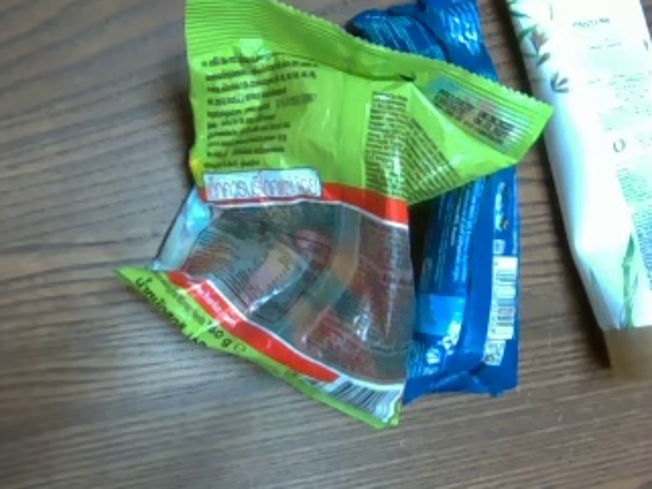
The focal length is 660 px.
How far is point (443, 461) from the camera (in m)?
0.313
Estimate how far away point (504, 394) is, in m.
0.319
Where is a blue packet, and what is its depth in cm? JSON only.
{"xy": [466, 248], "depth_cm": 27.8}
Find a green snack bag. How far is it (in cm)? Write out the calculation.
Location: (332, 248)
Edge pixels: (229, 352), (373, 45)
Apparent size = sqrt((373 - 229)^2 + (352 - 45)^2) = 339 px
True size: about 12.8 cm
Depth = focal length * true size / apparent size = 660 * 12.8 / 339 = 24.9 cm
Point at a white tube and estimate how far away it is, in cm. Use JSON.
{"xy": [616, 147], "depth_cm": 29.8}
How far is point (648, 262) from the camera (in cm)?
29.4
